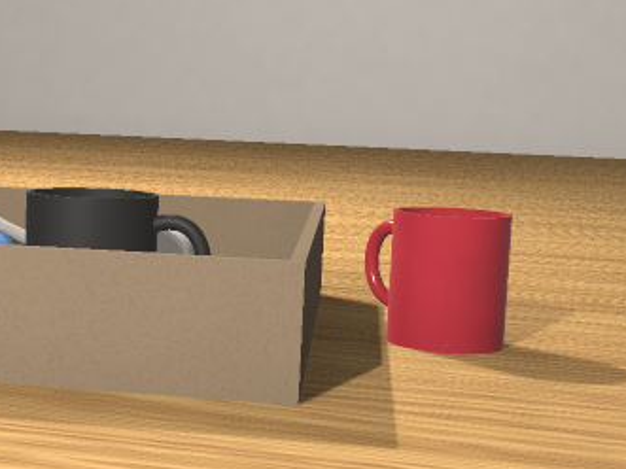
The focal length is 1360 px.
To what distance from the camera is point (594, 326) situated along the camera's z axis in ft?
3.38

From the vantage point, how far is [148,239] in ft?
2.76

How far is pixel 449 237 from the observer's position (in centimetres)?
88.0

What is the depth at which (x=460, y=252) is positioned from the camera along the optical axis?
0.88 metres

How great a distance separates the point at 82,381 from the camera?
0.72m

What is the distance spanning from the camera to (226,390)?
0.72m

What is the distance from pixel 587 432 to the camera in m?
0.70

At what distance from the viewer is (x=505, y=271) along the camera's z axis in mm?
904

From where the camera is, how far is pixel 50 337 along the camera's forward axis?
717 mm
